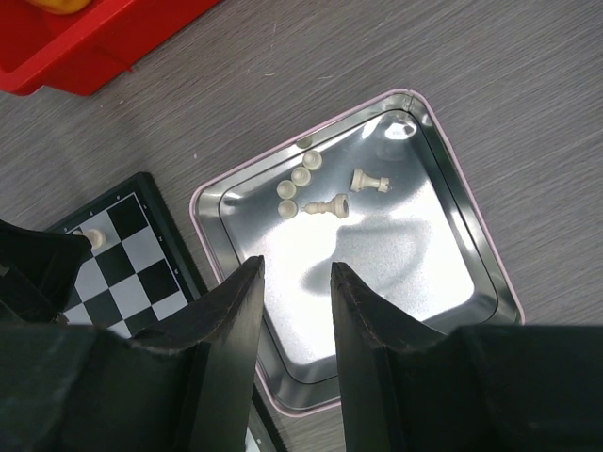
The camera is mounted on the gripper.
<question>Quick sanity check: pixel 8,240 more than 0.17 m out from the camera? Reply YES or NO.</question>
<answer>YES.</answer>
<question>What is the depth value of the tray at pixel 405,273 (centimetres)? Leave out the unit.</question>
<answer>29.3</answer>
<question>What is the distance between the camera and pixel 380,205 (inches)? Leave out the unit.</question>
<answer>11.6</answer>
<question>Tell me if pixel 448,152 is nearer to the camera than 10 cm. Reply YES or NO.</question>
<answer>NO.</answer>
